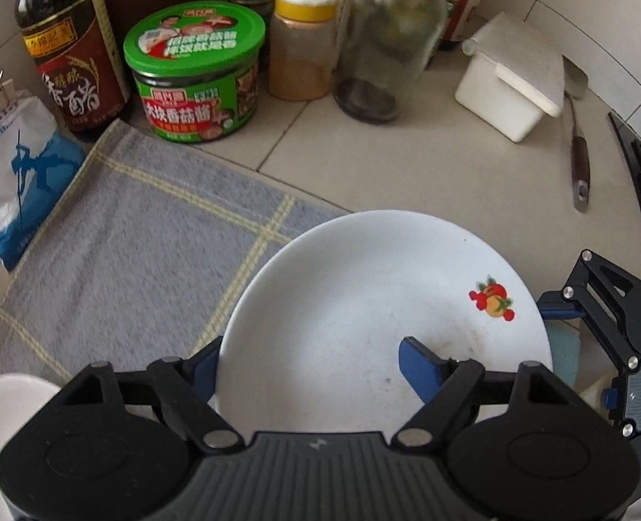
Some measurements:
1. Can you tell how far the grey checked cloth at pixel [145, 241] is from the camera?
About 20 cm
2. how much farther is the spot at [414, 69] compared to the spot at [244, 334]
About 8 cm
3. How much distance separates the camera from the spot at [270, 100]?
About 26 cm
4. Range to the spot at [74, 268]?
About 18 cm
5. How far is the spot at [270, 100] from the grey checked cloth at pixel [145, 241]?
About 16 cm
